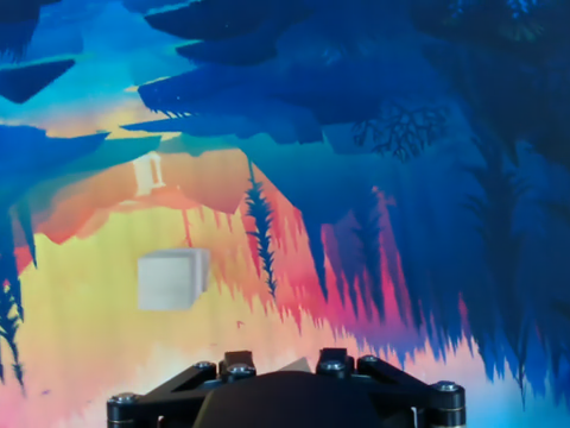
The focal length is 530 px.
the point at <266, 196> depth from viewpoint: 43.0 centimeters
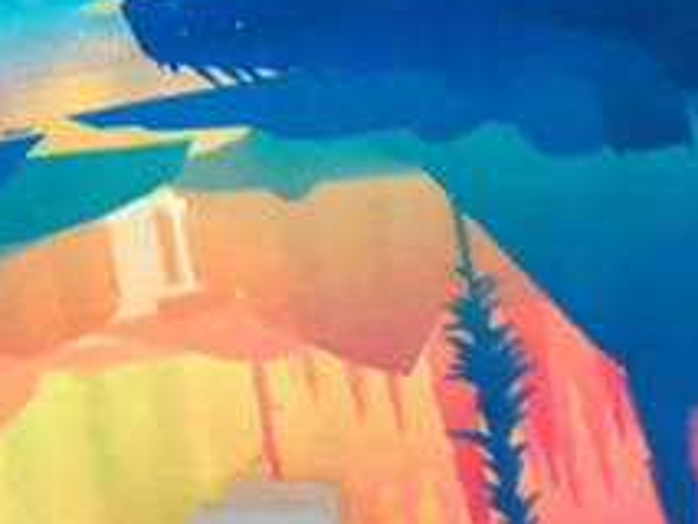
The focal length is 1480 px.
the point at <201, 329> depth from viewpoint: 38.4 centimeters
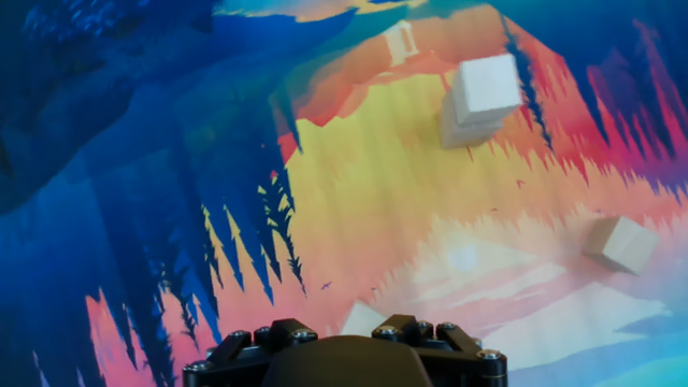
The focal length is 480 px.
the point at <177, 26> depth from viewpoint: 37.3 centimeters
